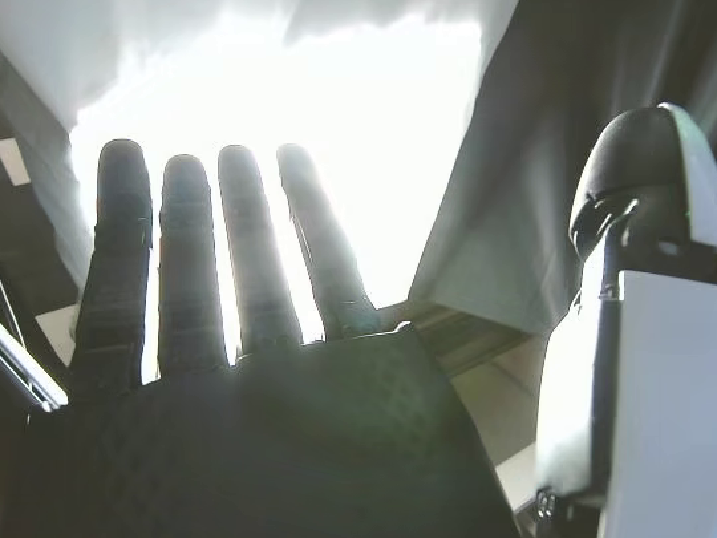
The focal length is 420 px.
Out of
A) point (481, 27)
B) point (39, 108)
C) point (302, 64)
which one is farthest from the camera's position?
point (481, 27)

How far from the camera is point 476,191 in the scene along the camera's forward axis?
35.88 inches

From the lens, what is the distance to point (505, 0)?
57.4 cm

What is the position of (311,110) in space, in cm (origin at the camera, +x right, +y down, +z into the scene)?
(-5.2, -17.5, 46.8)

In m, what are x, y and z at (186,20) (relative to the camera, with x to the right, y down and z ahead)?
(-0.136, -0.196, 0.328)

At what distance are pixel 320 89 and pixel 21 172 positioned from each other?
288 mm

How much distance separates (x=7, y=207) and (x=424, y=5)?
0.46 metres

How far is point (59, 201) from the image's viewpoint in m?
0.35

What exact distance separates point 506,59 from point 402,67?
0.25 metres

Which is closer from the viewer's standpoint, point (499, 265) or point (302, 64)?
point (302, 64)

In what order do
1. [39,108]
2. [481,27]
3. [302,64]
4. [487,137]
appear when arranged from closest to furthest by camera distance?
[39,108]
[302,64]
[481,27]
[487,137]

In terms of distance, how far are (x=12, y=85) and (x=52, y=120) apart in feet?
0.11

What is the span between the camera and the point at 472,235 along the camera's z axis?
1.00 metres

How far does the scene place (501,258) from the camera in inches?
40.44

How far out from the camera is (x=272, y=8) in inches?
14.43

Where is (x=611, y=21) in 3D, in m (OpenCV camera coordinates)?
(0.442, -0.433, 0.725)

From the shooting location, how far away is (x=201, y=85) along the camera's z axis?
36.7cm

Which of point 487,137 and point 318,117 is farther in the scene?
point 487,137

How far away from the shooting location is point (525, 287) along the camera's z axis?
1059mm

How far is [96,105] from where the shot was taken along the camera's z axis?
1.058 feet

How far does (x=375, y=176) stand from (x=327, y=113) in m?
0.17

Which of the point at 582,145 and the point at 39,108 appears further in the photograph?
the point at 582,145

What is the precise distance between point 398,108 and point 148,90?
329mm
